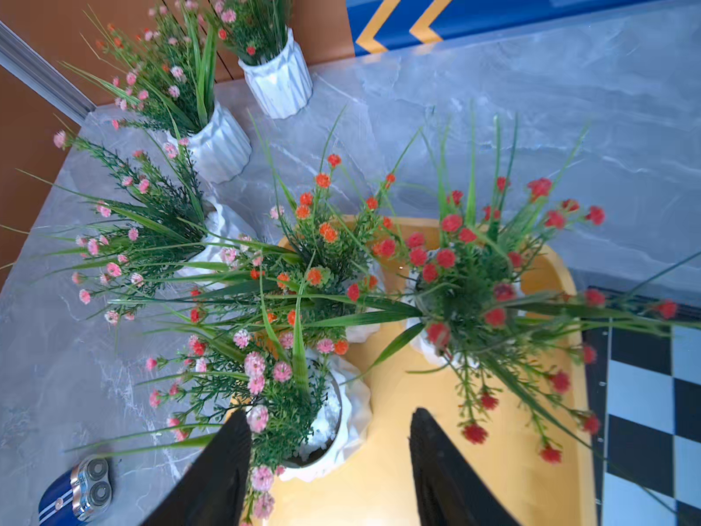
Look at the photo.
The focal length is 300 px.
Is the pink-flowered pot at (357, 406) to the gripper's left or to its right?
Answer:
Right
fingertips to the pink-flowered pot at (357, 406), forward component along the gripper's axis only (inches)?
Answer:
3.8 in
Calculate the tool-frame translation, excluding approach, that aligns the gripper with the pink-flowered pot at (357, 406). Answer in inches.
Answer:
Right by 0.8 in, down by 4.5 in
